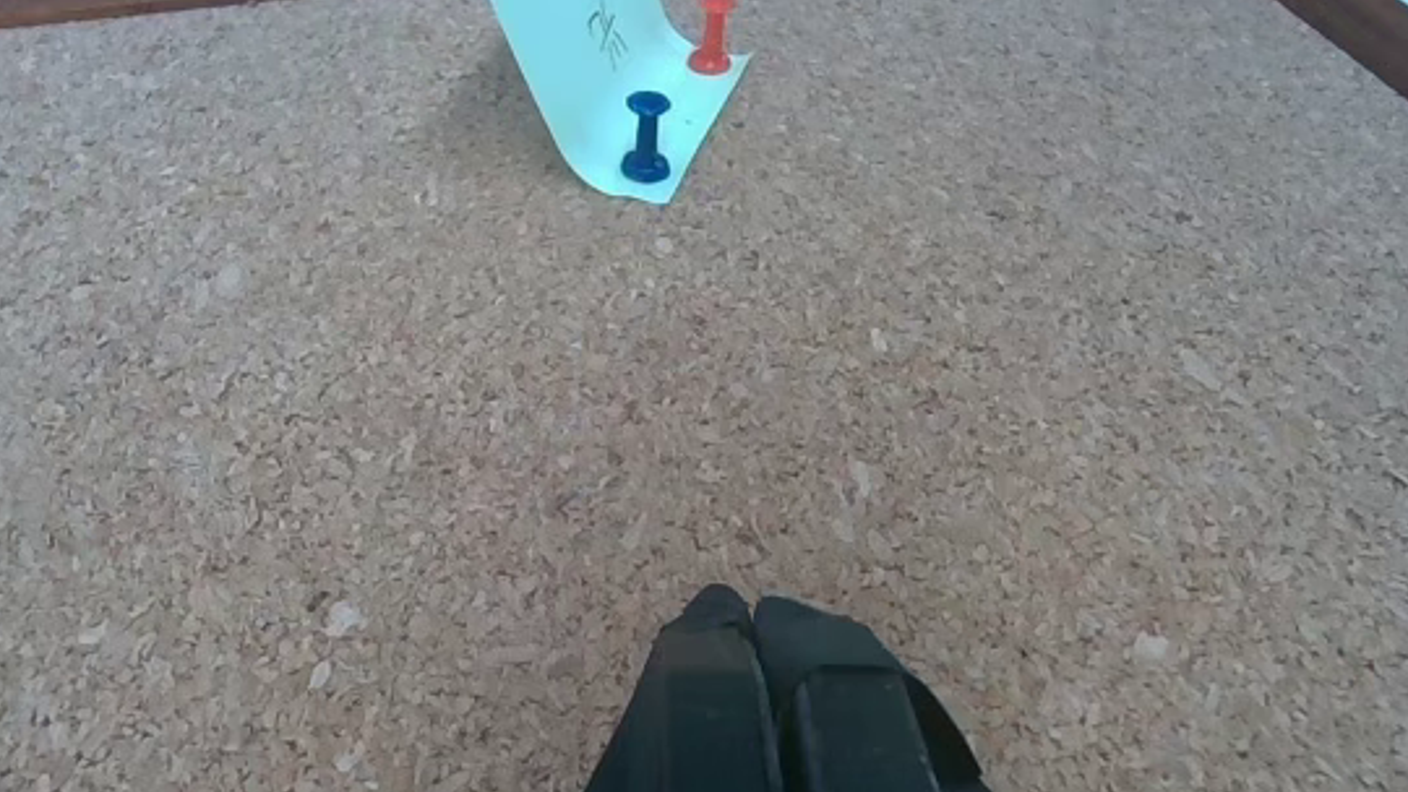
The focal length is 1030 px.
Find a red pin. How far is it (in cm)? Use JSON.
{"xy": [718, 32], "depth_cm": 17.8}
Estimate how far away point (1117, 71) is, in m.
0.180
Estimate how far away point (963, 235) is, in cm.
15.0
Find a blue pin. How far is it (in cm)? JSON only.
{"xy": [647, 136], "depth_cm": 15.7}
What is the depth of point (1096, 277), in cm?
14.3
